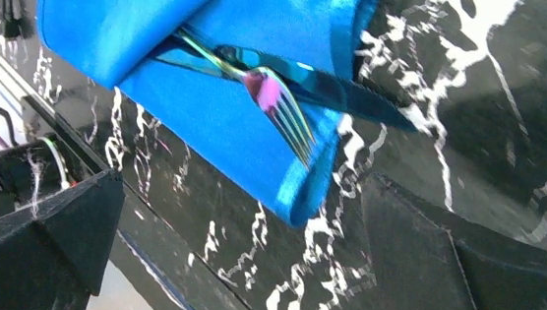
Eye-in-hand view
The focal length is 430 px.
distant one of the point at (424,273), the point at (95,60) = point at (95,60)
estimated 3D distance, the point at (389,288) to the point at (95,60) (millimeters) = 262
depth to the point at (94,78) (millimeters) = 311
closer to camera (the point at (48,68) vs the point at (403,72)) = point at (403,72)
more remote of the point at (389,288) and the point at (82,20) = point at (82,20)
real distance the point at (82,20) to the point at (48,68) (millimeters) = 156
the point at (424,273) / the point at (94,78) distance (millimeters) = 284
